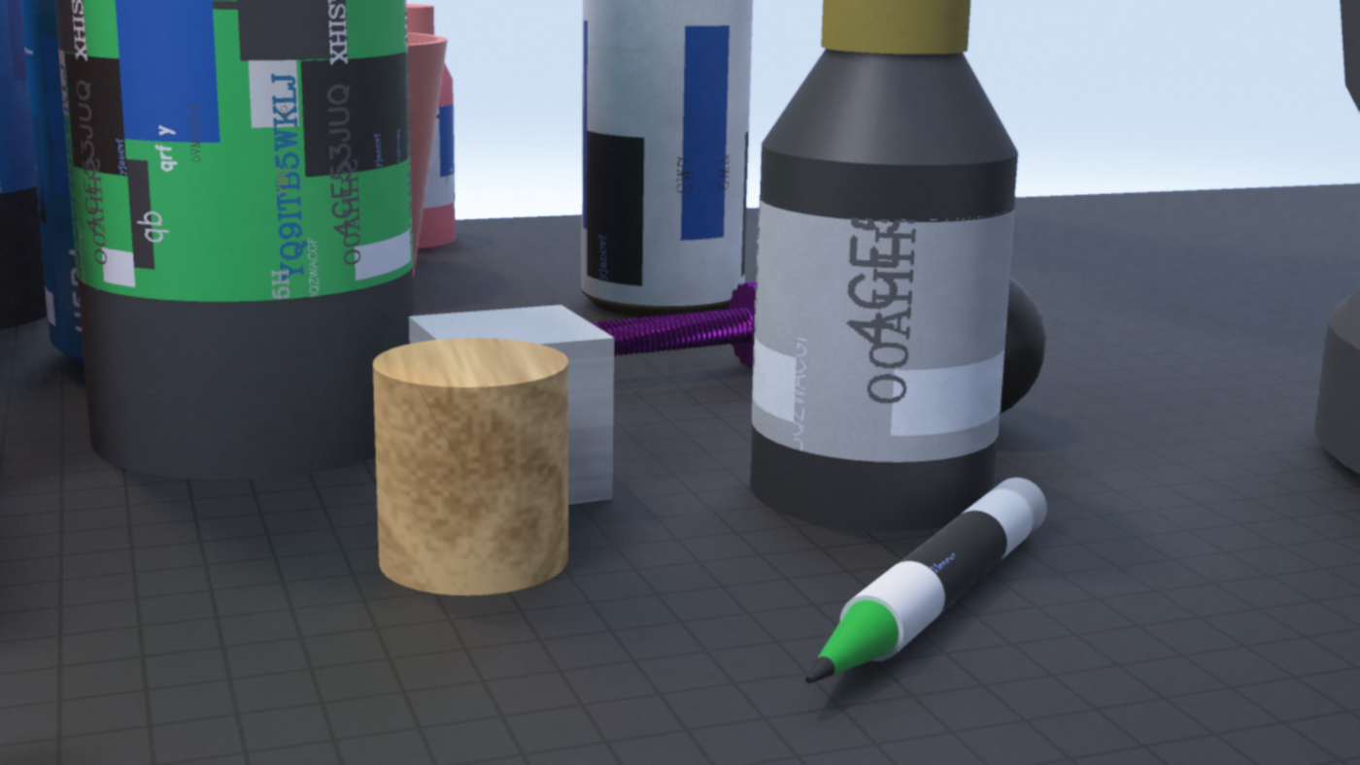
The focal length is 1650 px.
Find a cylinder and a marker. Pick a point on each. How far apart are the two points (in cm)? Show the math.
Cylinder: at (471, 464), depth: about 29.5 cm
Marker: at (931, 578), depth: about 28.7 cm
Offset across the image: about 8.3 cm
Depth offset = 29.5 - 28.7 = 0.8 cm
Distance = sqrt(offset across the image^2 + depth offset^2) = sqrt(8.3^2 + 0.8^2) = 8.3 cm
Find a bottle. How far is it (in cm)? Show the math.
Location: (882, 276)
Edge pixels: (757, 259), (1009, 269)
Apparent span = sqrt((1009 - 757)^2 + (269 - 259)^2) = 252 px
Physical span: about 5.2 cm
Distance = focal length * physical span / apparent span = 1650 * 5.2 / 252 = 34.0 cm
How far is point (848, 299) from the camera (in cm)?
32.7
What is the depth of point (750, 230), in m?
0.672
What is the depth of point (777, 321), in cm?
33.9
